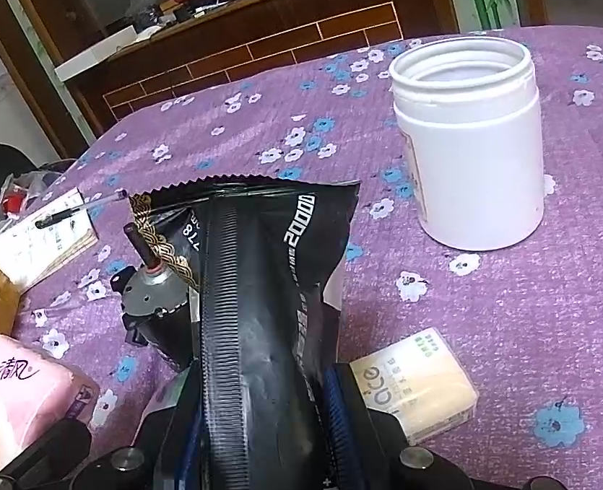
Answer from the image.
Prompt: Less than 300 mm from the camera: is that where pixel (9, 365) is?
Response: Yes

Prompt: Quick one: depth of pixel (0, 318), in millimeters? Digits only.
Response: 329

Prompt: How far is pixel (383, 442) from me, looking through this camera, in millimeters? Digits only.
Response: 86

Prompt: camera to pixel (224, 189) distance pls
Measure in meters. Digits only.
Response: 0.134

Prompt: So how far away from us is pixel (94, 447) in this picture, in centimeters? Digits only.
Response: 22.2

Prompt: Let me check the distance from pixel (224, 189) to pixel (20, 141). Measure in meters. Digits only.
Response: 1.914

